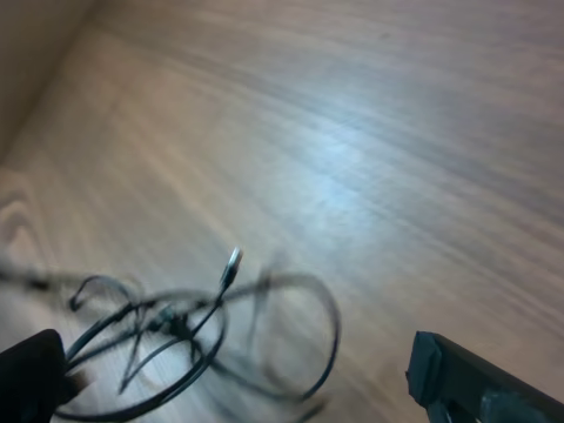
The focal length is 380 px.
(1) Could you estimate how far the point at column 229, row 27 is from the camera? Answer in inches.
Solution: 16.8
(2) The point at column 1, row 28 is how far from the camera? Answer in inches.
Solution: 22.6
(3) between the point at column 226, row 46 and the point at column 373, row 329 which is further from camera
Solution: point at column 226, row 46
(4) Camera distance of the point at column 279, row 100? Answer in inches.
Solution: 14.1
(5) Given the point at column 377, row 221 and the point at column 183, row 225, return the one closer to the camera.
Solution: point at column 377, row 221
